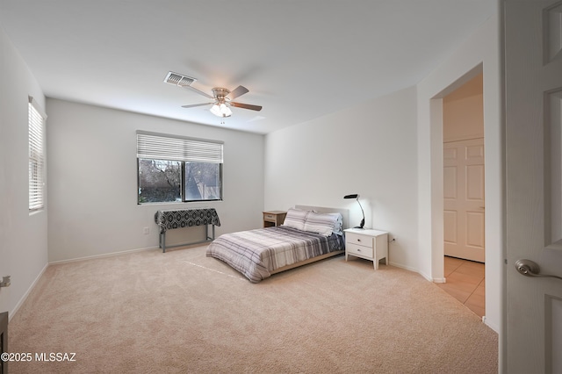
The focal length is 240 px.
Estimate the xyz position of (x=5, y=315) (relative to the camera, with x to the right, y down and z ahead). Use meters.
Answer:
(-1.42, 0.66, 1.26)

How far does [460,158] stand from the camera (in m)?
4.10

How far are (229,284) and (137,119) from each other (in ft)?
11.7

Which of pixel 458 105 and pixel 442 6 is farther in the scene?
pixel 458 105

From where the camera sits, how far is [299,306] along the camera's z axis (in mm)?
2506

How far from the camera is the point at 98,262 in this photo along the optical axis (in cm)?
397

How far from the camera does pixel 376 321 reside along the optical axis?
2.21 meters

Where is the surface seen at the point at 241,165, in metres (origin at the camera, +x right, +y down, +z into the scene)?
(-0.97, -0.53, 6.05)

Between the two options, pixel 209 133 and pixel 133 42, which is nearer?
pixel 133 42

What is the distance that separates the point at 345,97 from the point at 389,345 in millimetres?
3285

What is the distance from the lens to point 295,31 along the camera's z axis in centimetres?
220

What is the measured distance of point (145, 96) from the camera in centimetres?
369

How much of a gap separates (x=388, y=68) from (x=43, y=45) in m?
3.66

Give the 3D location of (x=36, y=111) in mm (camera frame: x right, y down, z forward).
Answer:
(-3234, -1005, 3232)

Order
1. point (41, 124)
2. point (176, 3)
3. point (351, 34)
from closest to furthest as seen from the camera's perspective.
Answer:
point (176, 3)
point (351, 34)
point (41, 124)

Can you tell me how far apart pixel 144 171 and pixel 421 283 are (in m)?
4.96

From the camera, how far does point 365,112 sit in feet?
13.4

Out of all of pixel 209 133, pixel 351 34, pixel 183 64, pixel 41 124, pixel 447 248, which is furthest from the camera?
pixel 209 133

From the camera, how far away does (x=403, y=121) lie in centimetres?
357

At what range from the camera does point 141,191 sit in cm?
471

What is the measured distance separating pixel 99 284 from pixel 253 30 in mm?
3443

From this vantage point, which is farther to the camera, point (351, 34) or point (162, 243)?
point (162, 243)

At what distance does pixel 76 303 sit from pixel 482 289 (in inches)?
179
